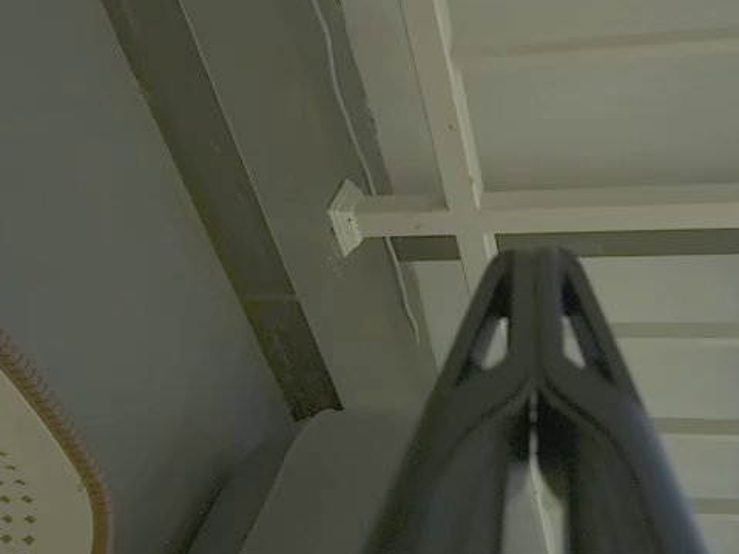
The spot at <236, 108> is how far from the camera (centimeters)? 74.8 centimetres
The spot at <633, 307> — depth (centimeters)? 115.7 centimetres
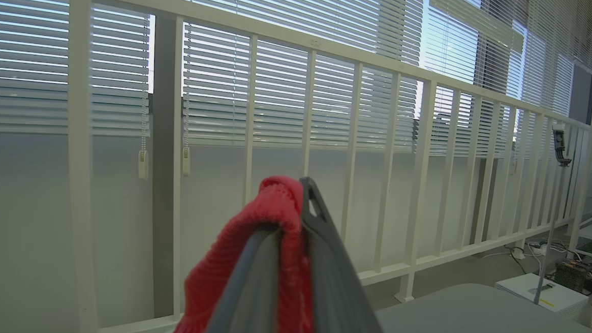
The spot at <312, 3> is how far from the camera (centimeters)? 73.7 centimetres
The spot at <440, 134> — depth (centimeters)? 112.9 centimetres
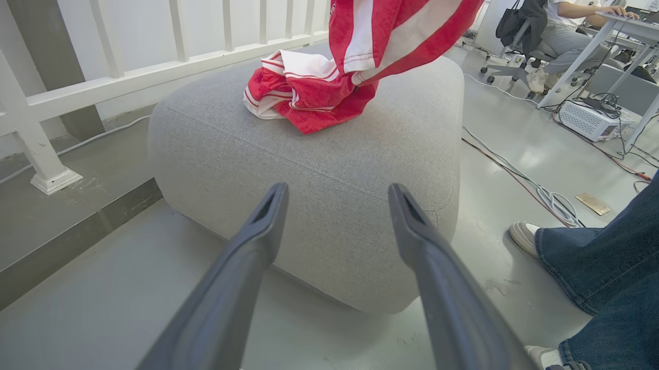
The seat at <318, 174> is how far from the camera (centimeters)? 34.1 centimetres
The spot at <560, 153> — depth (centimeters)? 133.4 centimetres
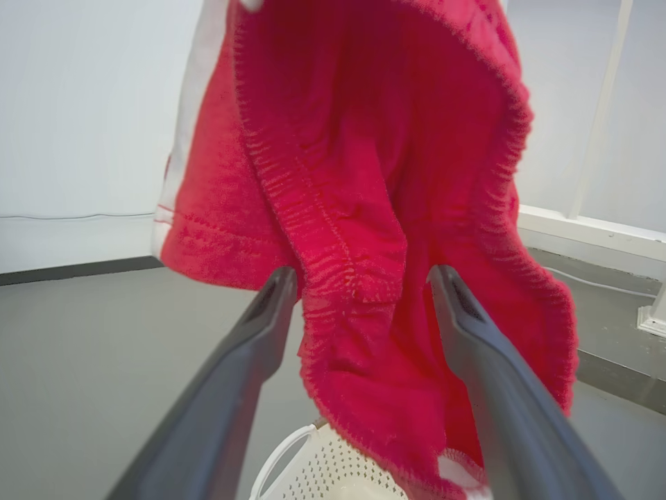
The spot at <91, 239> is how far from the camera (centimeters)? 104.2 centimetres
The spot at <594, 362> — depth (centimeters)? 58.3 centimetres
